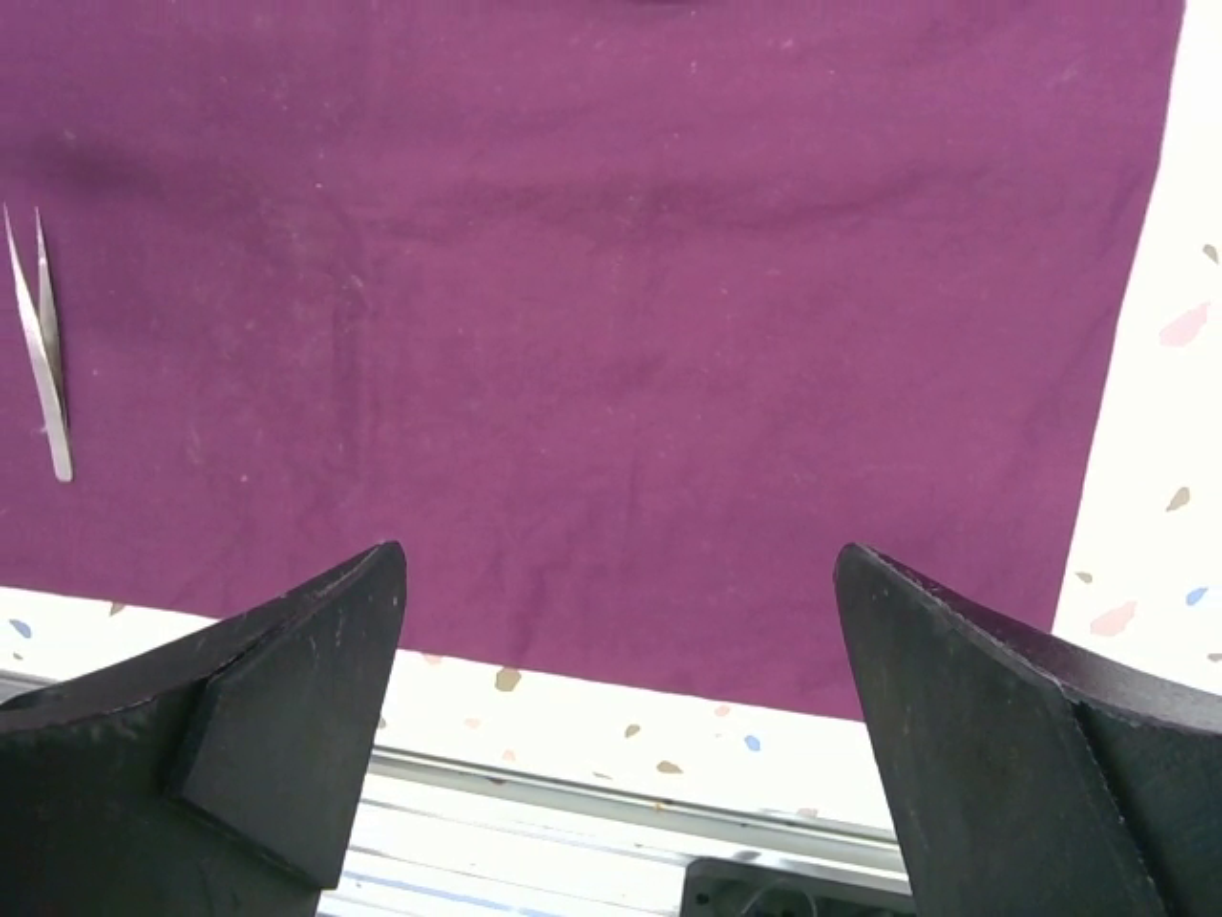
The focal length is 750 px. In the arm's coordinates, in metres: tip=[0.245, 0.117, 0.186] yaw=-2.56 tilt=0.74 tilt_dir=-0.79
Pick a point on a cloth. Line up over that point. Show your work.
Cloth: pixel (625, 306)
Going straight down, the gripper lands at: (696, 448)
Gap right in the image ≈ -0.030 m
Gap up in the image ≈ 0.059 m
Image right, in the arm's axes = (cos(yaw), sin(yaw)) = (cos(-2.56), sin(-2.56)) = (-0.836, -0.549)
Image up, in the arm's axes = (-sin(yaw), cos(yaw)) = (0.549, -0.836)
Move = gap right × image right + gap up × image up = -0.030 × (-0.836, -0.549) + 0.059 × (0.549, -0.836) = (0.057, -0.033) m
Goal = tip + move = (0.245, 0.117) + (0.057, -0.033) = (0.302, 0.084) m
Length of the move = √(0.057² + (-0.033)²) = 0.066 m
Lined up to begin with (within 0.02 m)? 0.066 ≥ 0.02, so no
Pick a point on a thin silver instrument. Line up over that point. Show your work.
Thin silver instrument: pixel (41, 323)
Going straight down, the gripper lands at: (696, 448)
Gap right in the image ≈ -0.314 m
Gap up in the image ≈ 0.054 m
Image right, in the arm's axes = (cos(yaw), sin(yaw)) = (cos(-2.56), sin(-2.56)) = (-0.836, -0.549)
Image up, in the arm's axes = (-sin(yaw), cos(yaw)) = (0.549, -0.836)
Move = gap right × image right + gap up × image up = -0.314 × (-0.836, -0.549) + 0.054 × (0.549, -0.836) = (0.292, 0.127) m
Goal = tip + move = (0.245, 0.117) + (0.292, 0.127) = (0.537, 0.244) m
Length of the move = √(0.292² + 0.127²) = 0.318 m
Lined up to begin with (within 0.02 m)? 0.318 ≥ 0.02, so no
